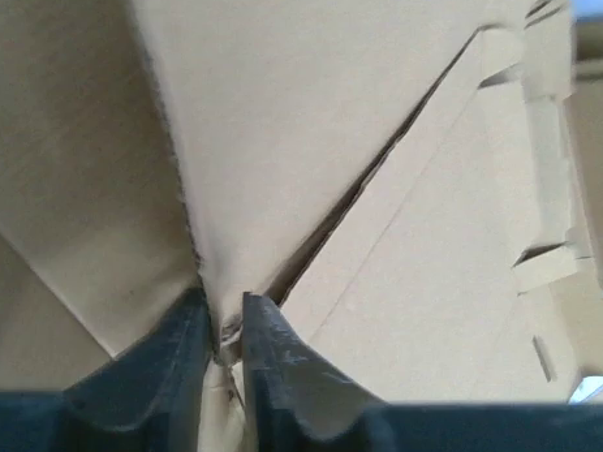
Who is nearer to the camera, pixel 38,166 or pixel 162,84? pixel 38,166
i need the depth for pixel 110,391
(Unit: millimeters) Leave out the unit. 77
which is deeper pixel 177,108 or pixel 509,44 pixel 509,44
